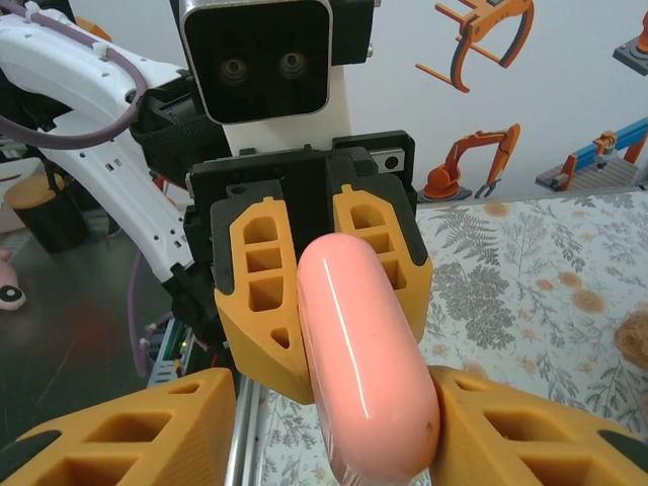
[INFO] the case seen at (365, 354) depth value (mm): 77
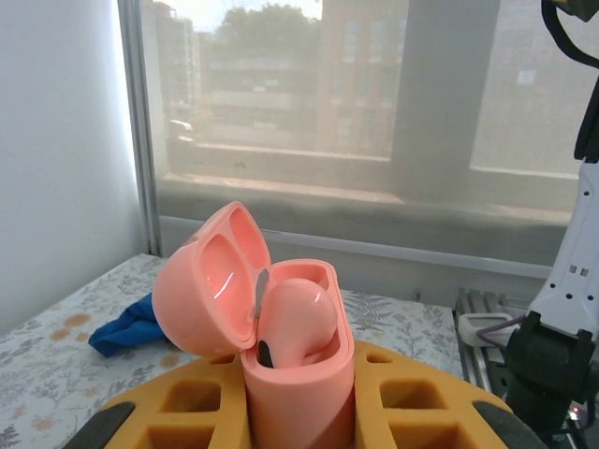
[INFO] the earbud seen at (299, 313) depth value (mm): 67
